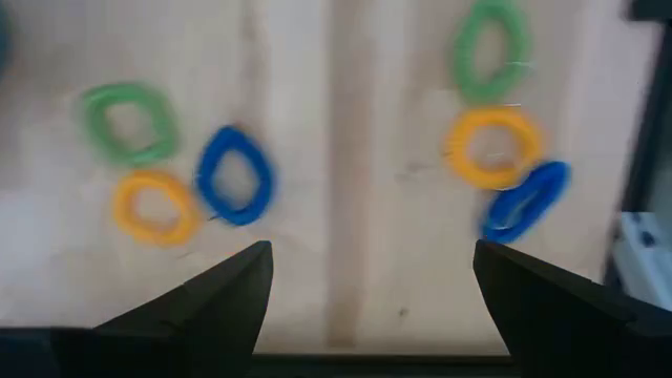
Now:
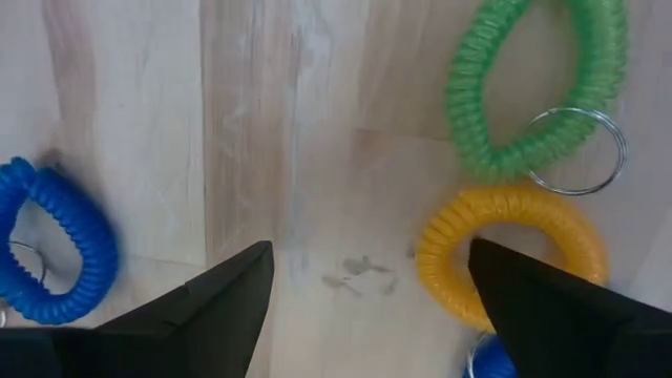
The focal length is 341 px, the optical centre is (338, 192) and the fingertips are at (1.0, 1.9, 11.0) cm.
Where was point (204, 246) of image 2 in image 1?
[324, 168]
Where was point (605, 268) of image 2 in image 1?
[541, 146]
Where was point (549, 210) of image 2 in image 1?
[510, 115]
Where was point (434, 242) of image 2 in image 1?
[453, 147]
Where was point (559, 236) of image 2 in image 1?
[516, 129]
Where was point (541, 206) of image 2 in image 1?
[505, 116]
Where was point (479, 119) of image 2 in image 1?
[470, 71]
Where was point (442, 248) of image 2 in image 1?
[458, 149]
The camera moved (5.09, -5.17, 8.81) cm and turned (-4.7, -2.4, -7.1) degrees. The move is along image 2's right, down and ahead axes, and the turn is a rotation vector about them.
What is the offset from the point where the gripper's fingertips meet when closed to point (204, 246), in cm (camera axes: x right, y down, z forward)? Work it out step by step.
In image 1: (324, 168)
Lens distortion: small
Corrected for the turn = (324, 168) rotated by (4.7, 2.4, 7.1) degrees = (343, 139)
Shift in x = 343 - 204 = 139 px
Pixels from centre = 343 - 338 = 5 px
Depth = (focal length × move right - pixels from centre × move ahead) / shift = (341 × 5.09 - 5 × 8.81) / 139 = (1735.69 - 44.05) / 139 = 1691.64 / 139 = 12.2 cm
Right of the camera = (x - centre x) × depth / focal length = (204 - 338) × 12.2 / 341 = -4.8 cm
Down from the camera = (y - centre y) × depth / focal length = (246 - 192) × 12.2 / 341 = 1.9 cm
From the fingertips = (right, down, depth) - fingertips = (-4.8, 1.9, 12.2) - (1.0, 1.9, 11.0) = (-5.8, 0.0, 1.2) cm
If I closed now, would that point be between the fingertips? no
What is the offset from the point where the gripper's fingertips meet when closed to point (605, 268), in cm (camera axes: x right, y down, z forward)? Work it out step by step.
In image 1: (541, 146)
Lens distortion: small
Corrected for the turn = (541, 146) rotated by (4.7, 2.4, 7.1) degrees = (569, 143)
Shift in y = 143 - 268 = -125 px
Pixels from centre = 143 - 192 = -49 px
Depth = (focal length × move down - pixels from centre × move ahead) / shift = (341 × (-5.17) - (-49) × 8.81) / (-125) = (-1762.97 - (-431.69)) / (-125) = -1331.28 / (-125) = 10.7 cm
Right of the camera = (x - centre x) × depth / focal length = (605 - 338) × 10.7 / 341 = 8.4 cm
Down from the camera = (y - centre y) × depth / focal length = (268 - 192) × 10.7 / 341 = 2.4 cm
From the fingertips = (right, down, depth) - fingertips = (8.4, 2.4, 10.7) - (1.0, 1.9, 11.0) = (7.4, 0.5, -0.3) cm
If I closed now, would that point be between the fingertips? no
